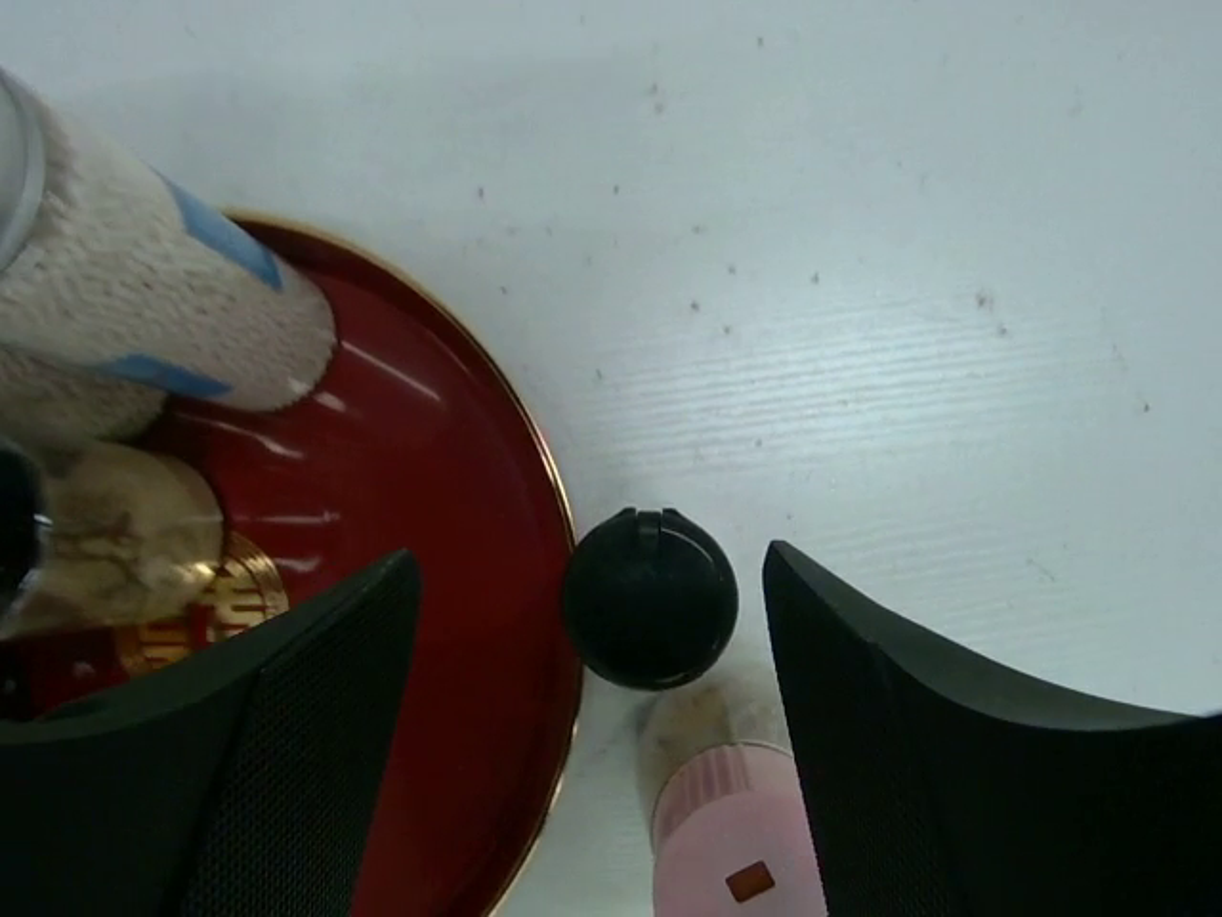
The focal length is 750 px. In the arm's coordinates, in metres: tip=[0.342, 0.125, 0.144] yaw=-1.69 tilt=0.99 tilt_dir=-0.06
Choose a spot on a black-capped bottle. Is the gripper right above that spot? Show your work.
Black-capped bottle: pixel (650, 597)
Spot straight below the gripper: (602, 561)
Offset right in the image ~ 0.011 m
Offset up in the image ~ -0.008 m
Image right, in the arm's axes = (cos(yaw), sin(yaw)) = (cos(-1.69), sin(-1.69)) = (-0.119, -0.993)
Image up, in the arm's axes = (-sin(yaw), cos(yaw)) = (0.993, -0.119)
Move = offset right * image right + offset up * image up = 0.011 * (-0.119, -0.993) + (-0.008) * (0.993, -0.119) = (-0.009, -0.010) m
Goal = tip + move = (0.342, 0.125) + (-0.009, -0.010) = (0.333, 0.115) m
Length of the move = sqrt((-0.009)**2 + (-0.010)**2) = 0.013 m
Lined up (within 0.02 m)? 0.013 < 0.02, so yes
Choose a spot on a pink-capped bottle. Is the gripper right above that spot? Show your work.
Pink-capped bottle: pixel (736, 841)
Spot straight below the gripper: (602, 561)
Offset right in the image ~ 0.028 m
Offset up in the image ~ -0.061 m
Image right, in the arm's axes = (cos(yaw), sin(yaw)) = (cos(-1.69), sin(-1.69)) = (-0.119, -0.993)
Image up, in the arm's axes = (-sin(yaw), cos(yaw)) = (0.993, -0.119)
Move = offset right * image right + offset up * image up = 0.028 * (-0.119, -0.993) + (-0.061) * (0.993, -0.119) = (-0.064, -0.021) m
Goal = tip + move = (0.342, 0.125) + (-0.064, -0.021) = (0.278, 0.104) m
Length of the move = sqrt((-0.064)**2 + (-0.021)**2) = 0.067 m
Lined up (within 0.02 m)? 0.067 >= 0.02, so no
